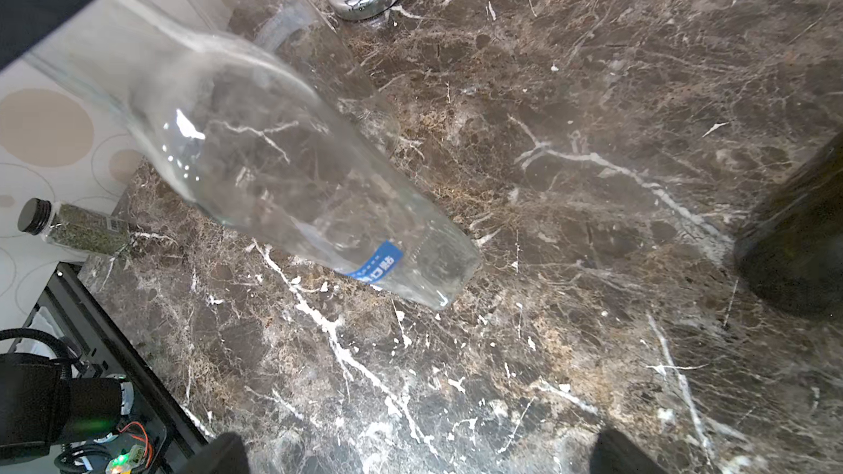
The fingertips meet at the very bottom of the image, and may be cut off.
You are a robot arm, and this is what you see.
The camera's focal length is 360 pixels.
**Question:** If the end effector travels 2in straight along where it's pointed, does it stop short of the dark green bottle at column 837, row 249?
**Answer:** Yep.

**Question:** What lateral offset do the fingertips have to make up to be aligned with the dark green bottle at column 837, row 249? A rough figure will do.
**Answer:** Right by 7in.

